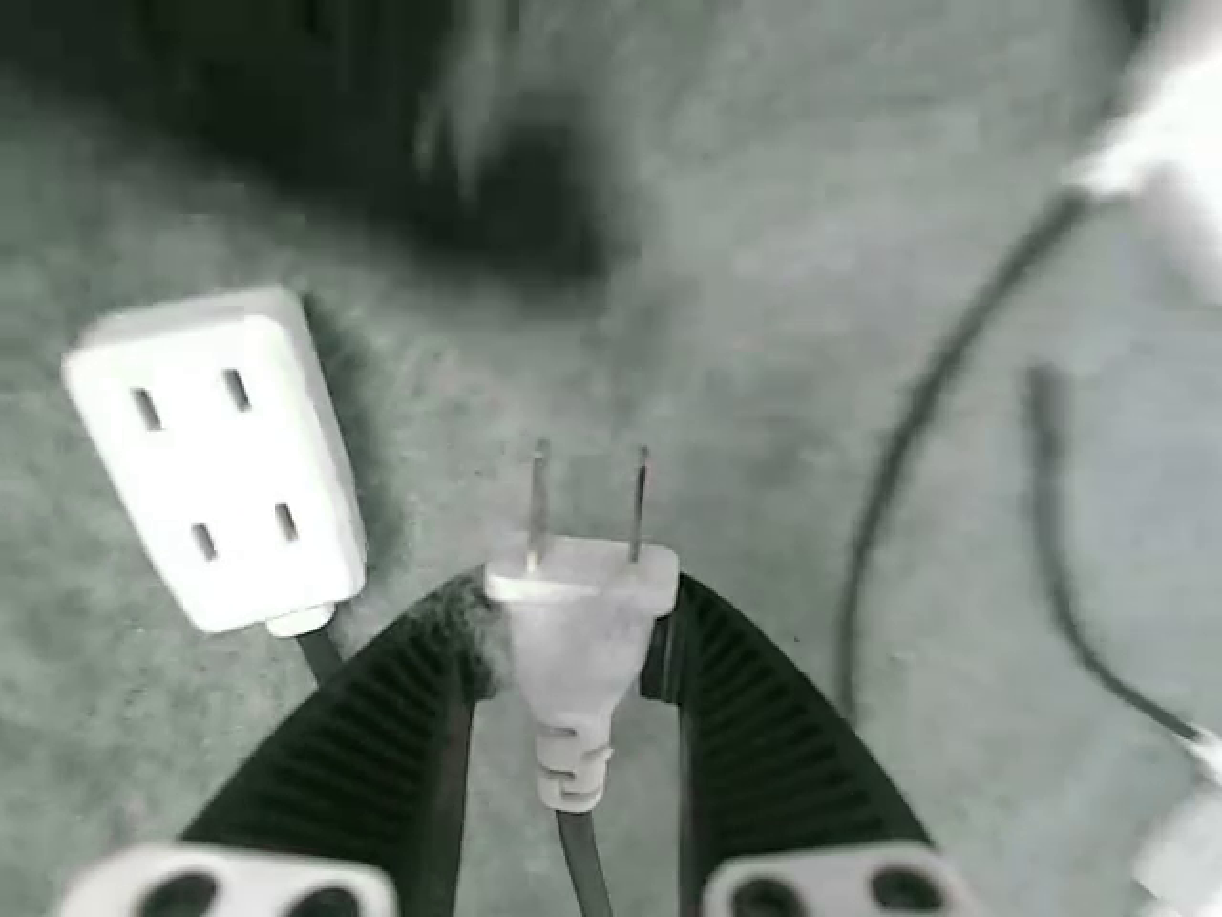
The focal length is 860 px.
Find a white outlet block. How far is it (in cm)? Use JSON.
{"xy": [214, 459], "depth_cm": 12.5}
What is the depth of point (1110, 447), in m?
0.196
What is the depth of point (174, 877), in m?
0.071
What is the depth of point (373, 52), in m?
0.129
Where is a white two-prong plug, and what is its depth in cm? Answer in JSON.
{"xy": [577, 608], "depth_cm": 11.6}
